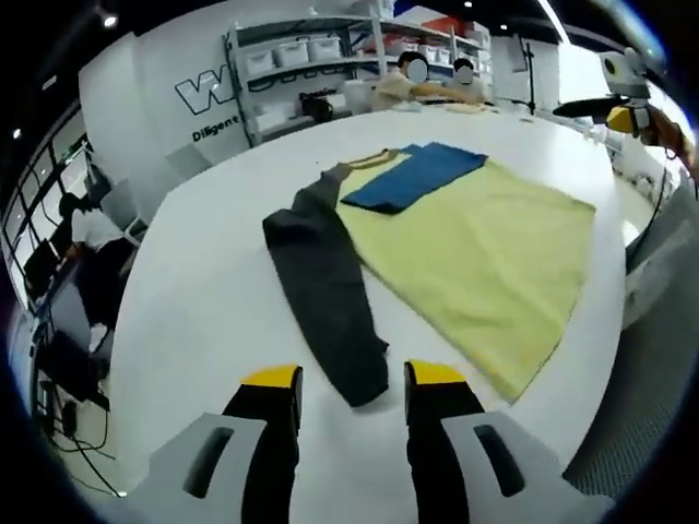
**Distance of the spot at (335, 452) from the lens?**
about 10.6cm

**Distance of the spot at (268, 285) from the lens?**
about 22.1cm

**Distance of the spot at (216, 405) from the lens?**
about 13.2cm

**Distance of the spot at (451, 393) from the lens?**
about 7.2cm

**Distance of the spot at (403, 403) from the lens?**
about 12.4cm

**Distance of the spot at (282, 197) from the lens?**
about 37.1cm

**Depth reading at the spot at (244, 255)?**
about 26.6cm

